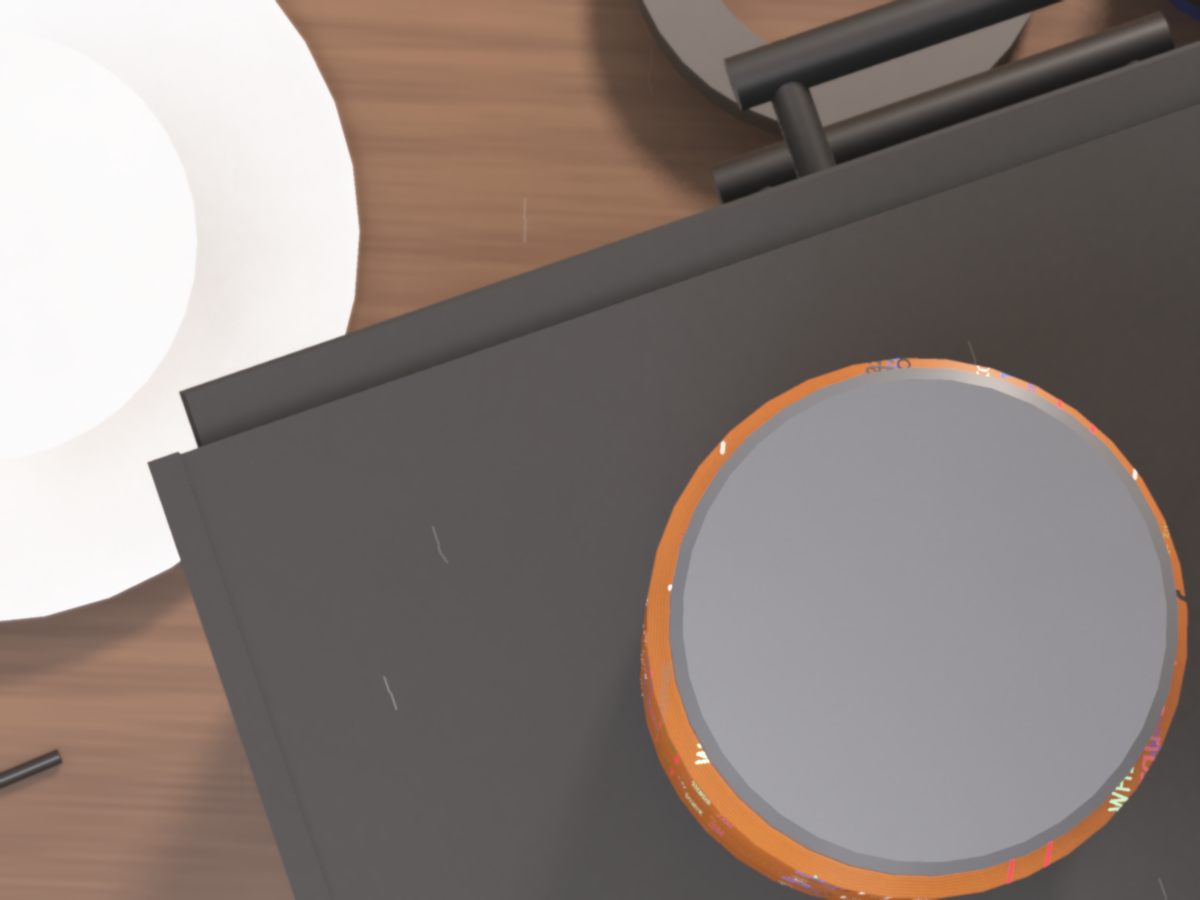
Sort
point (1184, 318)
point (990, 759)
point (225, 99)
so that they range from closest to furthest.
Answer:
point (990, 759) < point (1184, 318) < point (225, 99)

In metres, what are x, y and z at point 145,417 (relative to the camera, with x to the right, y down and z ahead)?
(-0.120, -0.009, 1.401)

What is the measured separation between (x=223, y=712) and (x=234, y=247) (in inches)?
4.82

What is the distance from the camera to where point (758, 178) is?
1187 mm

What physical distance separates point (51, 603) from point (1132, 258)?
19.25 inches

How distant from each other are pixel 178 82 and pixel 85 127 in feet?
0.091

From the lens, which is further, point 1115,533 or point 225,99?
point 225,99

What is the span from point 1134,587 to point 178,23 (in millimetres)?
633

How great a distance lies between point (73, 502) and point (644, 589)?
45.6 centimetres

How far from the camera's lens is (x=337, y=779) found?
96.0 centimetres

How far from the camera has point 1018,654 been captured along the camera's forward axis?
0.817 meters

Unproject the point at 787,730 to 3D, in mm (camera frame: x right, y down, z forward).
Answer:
(29, 43, 816)

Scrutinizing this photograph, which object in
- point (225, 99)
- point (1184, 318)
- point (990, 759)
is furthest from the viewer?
point (225, 99)

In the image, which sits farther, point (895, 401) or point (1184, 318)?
point (1184, 318)

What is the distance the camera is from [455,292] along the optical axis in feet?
4.629

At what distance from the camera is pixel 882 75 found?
139.2 cm

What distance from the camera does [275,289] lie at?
1.399 meters

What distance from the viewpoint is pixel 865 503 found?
0.819 metres

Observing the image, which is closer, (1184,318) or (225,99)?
(1184,318)

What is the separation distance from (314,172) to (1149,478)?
0.475m

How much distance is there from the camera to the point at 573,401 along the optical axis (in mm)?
966

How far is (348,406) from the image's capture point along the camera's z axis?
3.170ft

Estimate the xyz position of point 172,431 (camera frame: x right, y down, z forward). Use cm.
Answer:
(-11.2, -0.5, 139.7)
